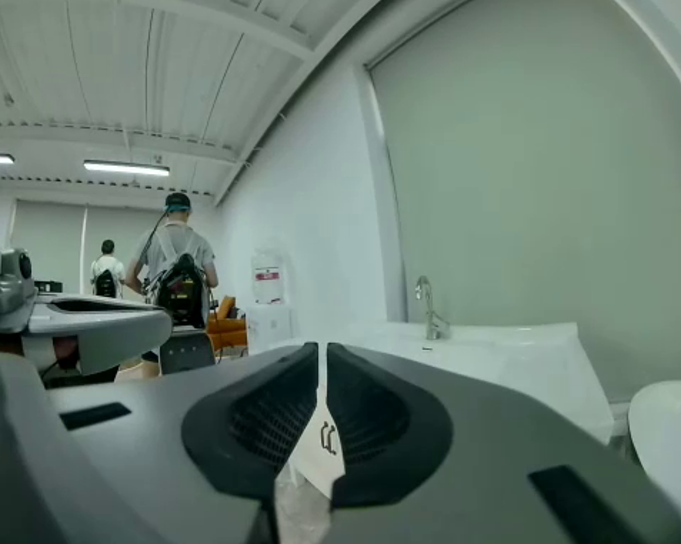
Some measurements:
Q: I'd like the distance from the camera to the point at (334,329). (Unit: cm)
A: 135.7 cm
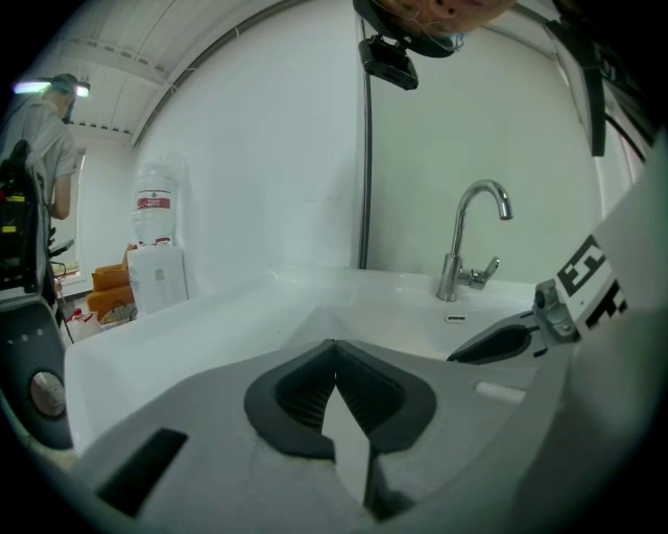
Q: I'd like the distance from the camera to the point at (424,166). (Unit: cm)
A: 46.3 cm
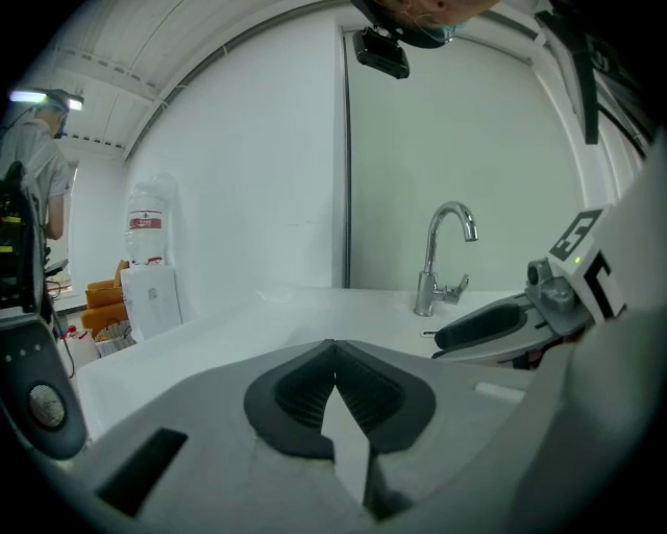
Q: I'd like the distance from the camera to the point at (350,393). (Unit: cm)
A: 8.0 cm
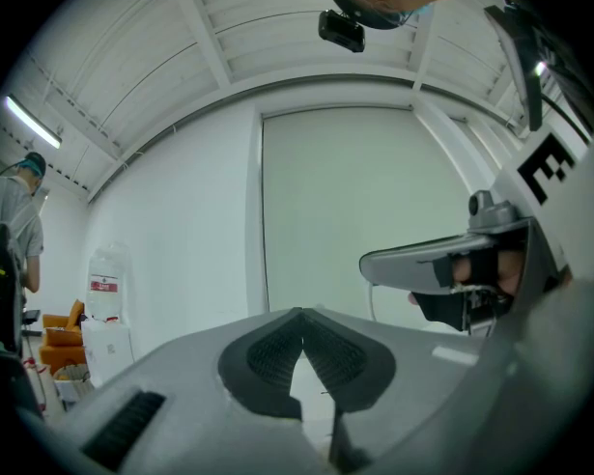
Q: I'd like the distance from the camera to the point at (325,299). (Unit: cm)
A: 61.8 cm
